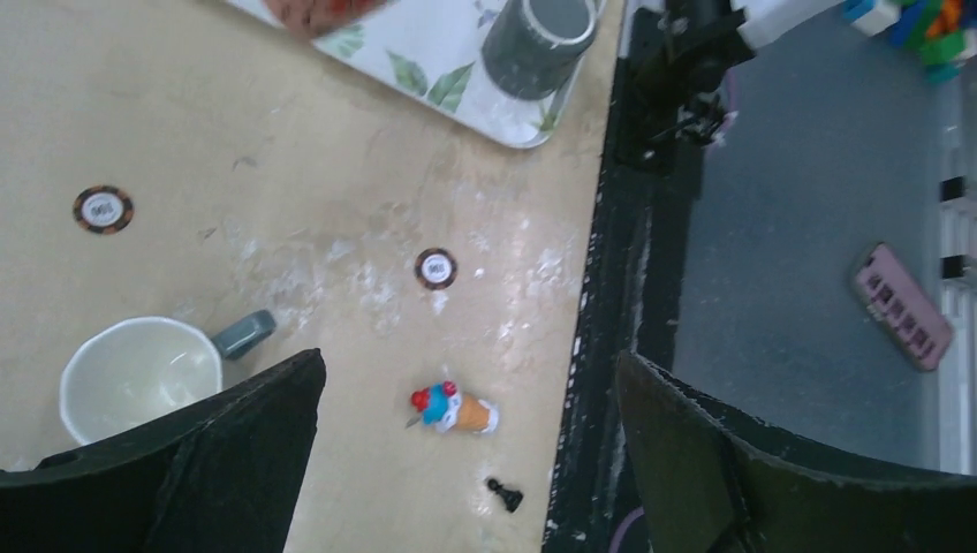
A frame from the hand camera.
Input: Suppose another picture is butted against this photo's left edge. Is the handle nearer that shared border than the opposite edge?
Output: Yes
Input: Would denying that the handle is to the right of the black chess pawn be a mistake?
Output: No
Input: Scanning the photo bottom row first and moving up, which gets encountered earlier, the black chess pawn or the handle?
Output: The black chess pawn
